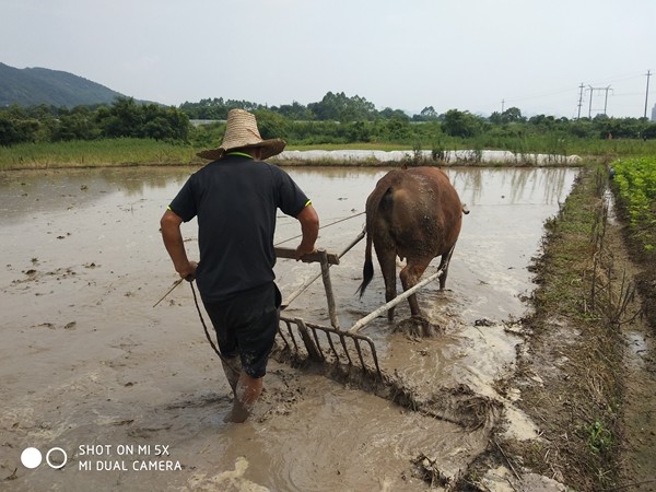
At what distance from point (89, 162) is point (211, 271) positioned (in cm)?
2143

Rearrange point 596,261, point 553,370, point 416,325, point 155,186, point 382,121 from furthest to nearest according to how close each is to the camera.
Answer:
point 382,121
point 155,186
point 596,261
point 416,325
point 553,370

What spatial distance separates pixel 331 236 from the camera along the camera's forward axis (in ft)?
28.5

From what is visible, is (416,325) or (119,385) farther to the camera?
(416,325)

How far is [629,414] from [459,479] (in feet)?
5.55

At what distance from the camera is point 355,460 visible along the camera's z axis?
9.41 feet

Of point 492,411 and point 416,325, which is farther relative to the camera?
point 416,325

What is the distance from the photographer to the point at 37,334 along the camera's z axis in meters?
4.71

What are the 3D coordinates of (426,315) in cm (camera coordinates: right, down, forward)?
(100, 70, 518)

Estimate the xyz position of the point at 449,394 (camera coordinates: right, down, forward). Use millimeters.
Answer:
(822, 999, 3461)

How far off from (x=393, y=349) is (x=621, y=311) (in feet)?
7.04

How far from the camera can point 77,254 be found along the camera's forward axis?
7.66 m

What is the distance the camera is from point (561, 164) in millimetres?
19266

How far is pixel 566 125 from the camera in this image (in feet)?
125

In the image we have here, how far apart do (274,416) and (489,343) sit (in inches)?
84.6

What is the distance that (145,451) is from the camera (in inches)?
116

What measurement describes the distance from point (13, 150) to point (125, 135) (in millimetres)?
7202

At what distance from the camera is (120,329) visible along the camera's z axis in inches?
191

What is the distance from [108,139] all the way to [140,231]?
21111 mm

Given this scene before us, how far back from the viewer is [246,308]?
2777mm

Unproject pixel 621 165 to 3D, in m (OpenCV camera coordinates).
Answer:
(8.35, -2.29, 14.60)

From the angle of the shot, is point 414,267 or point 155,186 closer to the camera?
point 414,267

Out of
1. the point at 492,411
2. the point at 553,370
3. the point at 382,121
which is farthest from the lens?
the point at 382,121
